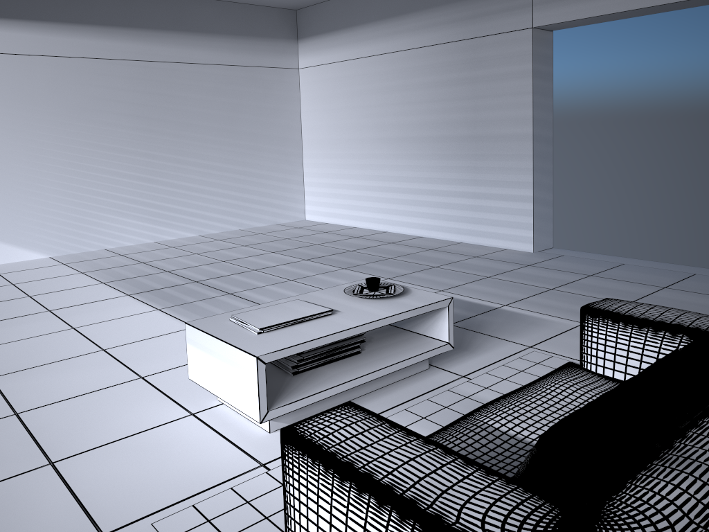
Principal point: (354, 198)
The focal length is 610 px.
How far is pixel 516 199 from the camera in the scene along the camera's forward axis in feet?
20.5

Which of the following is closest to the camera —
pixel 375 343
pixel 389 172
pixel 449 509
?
pixel 449 509

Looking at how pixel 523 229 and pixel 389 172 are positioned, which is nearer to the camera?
pixel 523 229

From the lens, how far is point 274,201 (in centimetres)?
875

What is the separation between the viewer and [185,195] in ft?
25.7

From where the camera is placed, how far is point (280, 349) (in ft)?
8.24

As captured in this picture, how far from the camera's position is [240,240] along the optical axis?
7540mm

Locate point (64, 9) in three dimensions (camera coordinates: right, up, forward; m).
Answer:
(-3.22, 2.10, 6.79)

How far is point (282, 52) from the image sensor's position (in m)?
8.69

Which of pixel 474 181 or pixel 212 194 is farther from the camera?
pixel 212 194

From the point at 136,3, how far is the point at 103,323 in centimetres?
450

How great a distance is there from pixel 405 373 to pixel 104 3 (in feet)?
19.5

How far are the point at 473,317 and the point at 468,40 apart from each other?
138 inches

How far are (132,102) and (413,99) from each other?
11.1 feet

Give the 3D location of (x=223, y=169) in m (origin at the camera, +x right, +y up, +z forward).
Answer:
(-1.76, 0.38, 8.18)

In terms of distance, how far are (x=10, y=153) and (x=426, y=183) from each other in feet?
15.0

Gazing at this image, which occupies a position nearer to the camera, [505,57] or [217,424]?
[217,424]

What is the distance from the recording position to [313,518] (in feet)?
4.66

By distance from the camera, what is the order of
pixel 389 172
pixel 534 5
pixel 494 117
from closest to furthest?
1. pixel 534 5
2. pixel 494 117
3. pixel 389 172

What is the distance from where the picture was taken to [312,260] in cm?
615

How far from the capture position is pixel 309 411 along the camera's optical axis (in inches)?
108

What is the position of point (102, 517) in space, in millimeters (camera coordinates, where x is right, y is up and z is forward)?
(-855, -1080, 2067)

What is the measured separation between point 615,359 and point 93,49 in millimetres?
6580
